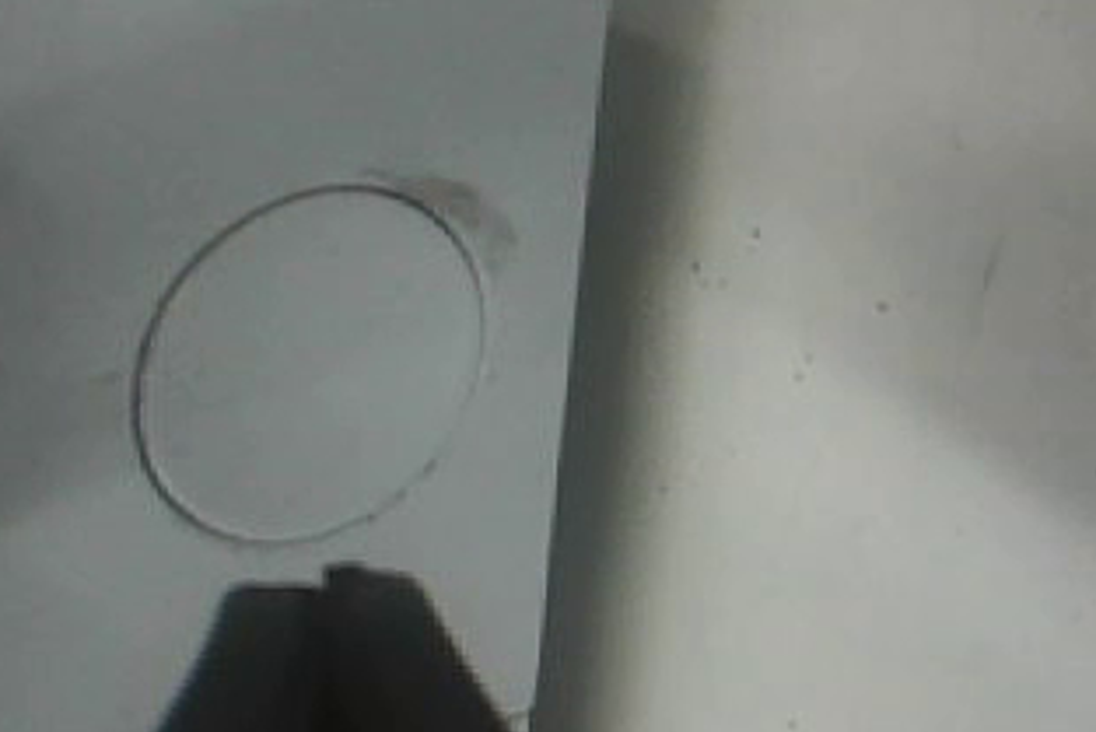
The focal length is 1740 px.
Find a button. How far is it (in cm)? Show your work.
Position in the image: (313, 366)
Edge pixels: (224, 539), (393, 185)
Size in pixels = √((393 - 224)² + (539 - 185)²) = 392 px
Actual size ≈ 3.7 cm
Depth = focal length · actual size / size in pixels = 1740 · 3.7 / 392 = 16.4 cm
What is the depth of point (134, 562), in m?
0.16
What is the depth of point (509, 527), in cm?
17.9
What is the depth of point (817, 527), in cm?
16.9
